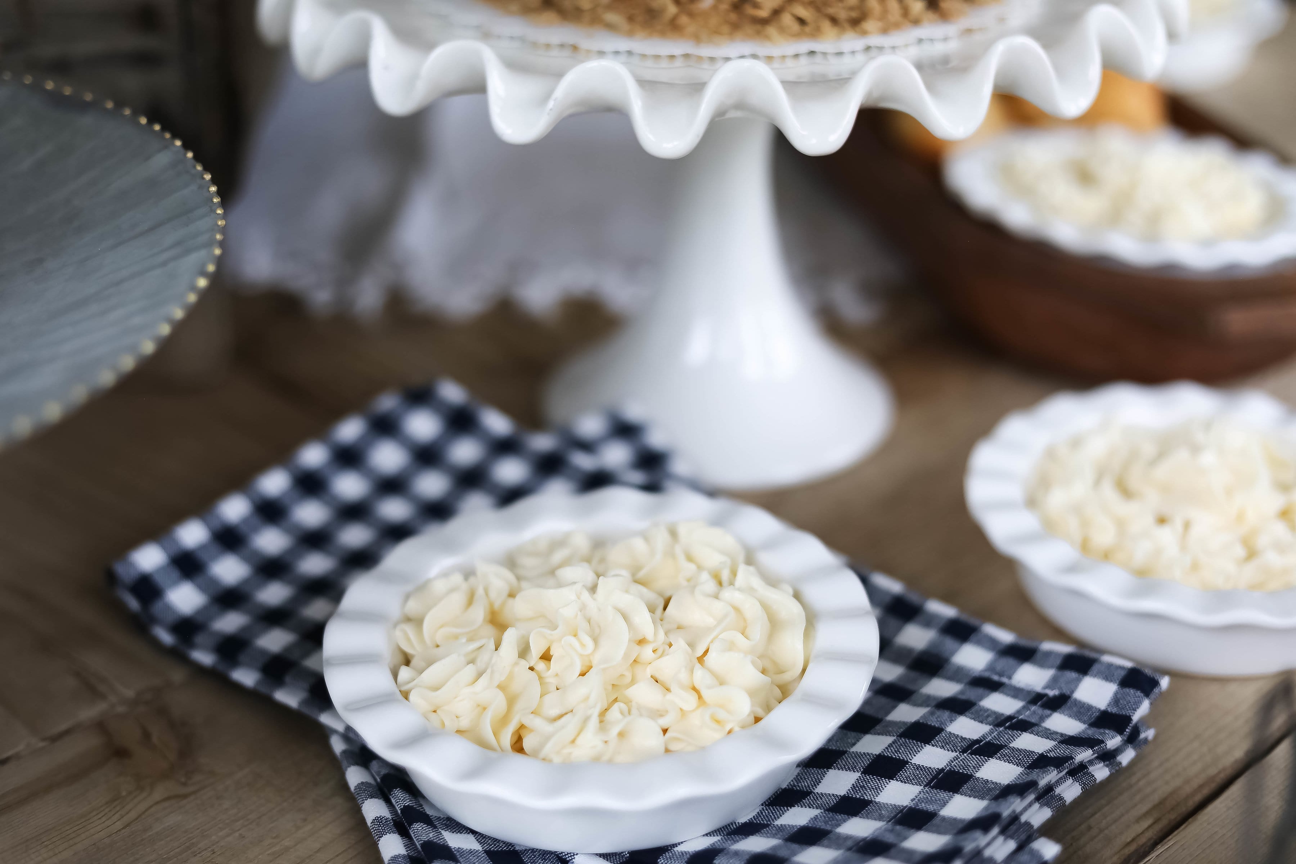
- depth reading for the cake stand pedestal base: 575 mm.
- depth reading for the piped honey butter swirl at (603, 647): 413 mm.
- depth reading for the small white fluted dish at (600, 786): 381 mm.
- depth reading for the surface at (673, 393): 579 mm.
